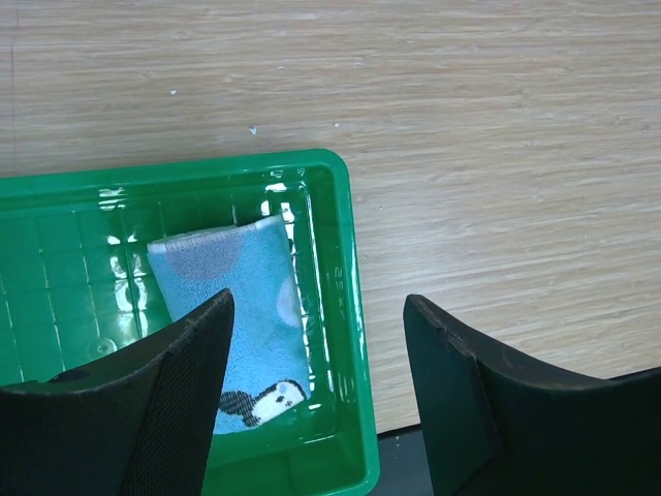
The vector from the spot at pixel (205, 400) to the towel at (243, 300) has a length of 15.4 centimeters.
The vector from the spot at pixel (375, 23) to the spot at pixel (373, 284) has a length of 21.3 centimeters.
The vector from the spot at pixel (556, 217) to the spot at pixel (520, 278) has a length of 6.7 centimeters.
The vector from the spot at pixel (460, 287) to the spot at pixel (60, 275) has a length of 31.8 centimeters.
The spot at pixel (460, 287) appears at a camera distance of 36.0 centimeters.
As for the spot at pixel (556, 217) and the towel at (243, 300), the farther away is the spot at pixel (556, 217).
